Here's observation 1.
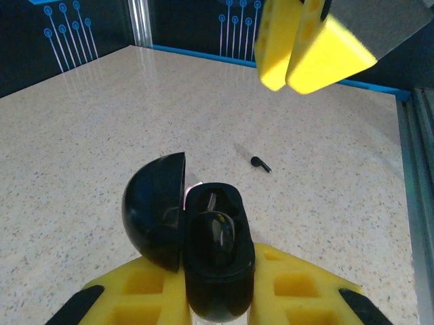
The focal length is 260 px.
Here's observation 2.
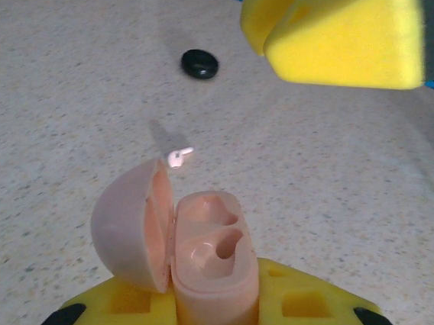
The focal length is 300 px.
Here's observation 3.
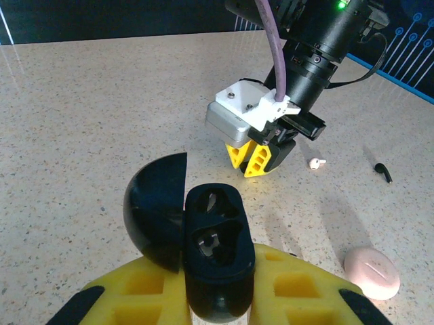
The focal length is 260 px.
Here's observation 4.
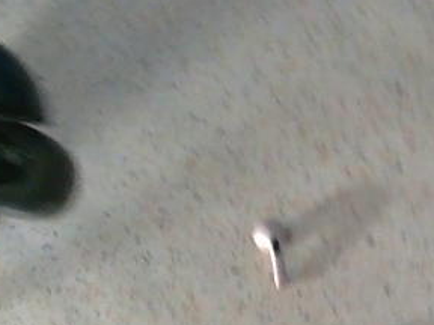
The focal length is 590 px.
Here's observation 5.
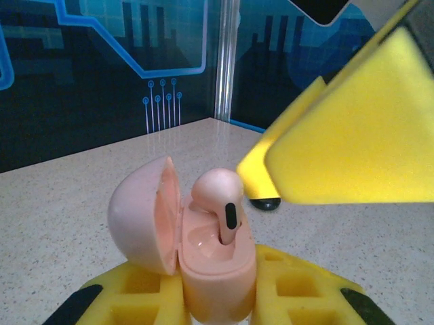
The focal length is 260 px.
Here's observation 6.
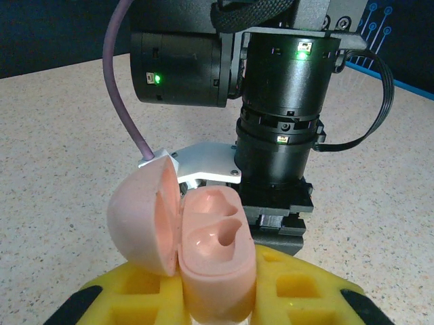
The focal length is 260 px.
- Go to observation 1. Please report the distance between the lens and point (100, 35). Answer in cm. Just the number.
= 68.2
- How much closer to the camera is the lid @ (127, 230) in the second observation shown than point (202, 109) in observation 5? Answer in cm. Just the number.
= 76.3
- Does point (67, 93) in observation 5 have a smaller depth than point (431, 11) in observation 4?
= no
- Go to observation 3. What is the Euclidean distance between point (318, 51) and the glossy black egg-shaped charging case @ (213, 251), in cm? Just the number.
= 22.0
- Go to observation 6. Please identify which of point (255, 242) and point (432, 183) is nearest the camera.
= point (255, 242)
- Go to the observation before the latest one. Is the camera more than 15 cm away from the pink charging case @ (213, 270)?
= no
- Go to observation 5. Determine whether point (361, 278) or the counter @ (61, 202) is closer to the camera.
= point (361, 278)
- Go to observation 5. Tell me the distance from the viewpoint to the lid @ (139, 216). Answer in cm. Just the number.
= 6.0
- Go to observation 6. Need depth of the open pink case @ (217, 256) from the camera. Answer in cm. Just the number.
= 7.0
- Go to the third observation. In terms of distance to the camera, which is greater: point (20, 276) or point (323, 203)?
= point (323, 203)
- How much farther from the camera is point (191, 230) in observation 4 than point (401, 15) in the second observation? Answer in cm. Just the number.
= 25.1
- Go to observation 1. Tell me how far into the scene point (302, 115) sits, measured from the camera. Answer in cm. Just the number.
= 47.8
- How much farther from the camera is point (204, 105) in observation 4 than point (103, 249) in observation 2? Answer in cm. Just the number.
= 27.4
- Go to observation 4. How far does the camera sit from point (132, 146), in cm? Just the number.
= 35.2
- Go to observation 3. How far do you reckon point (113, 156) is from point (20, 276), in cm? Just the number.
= 14.9
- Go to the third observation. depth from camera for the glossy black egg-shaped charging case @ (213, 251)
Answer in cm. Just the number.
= 7.8
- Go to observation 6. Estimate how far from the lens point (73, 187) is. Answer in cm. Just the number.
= 31.8
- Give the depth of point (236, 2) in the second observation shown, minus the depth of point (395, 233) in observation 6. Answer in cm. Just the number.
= 29.3
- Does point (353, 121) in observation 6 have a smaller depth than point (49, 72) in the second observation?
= no
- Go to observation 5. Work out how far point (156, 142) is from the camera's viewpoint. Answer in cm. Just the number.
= 63.6
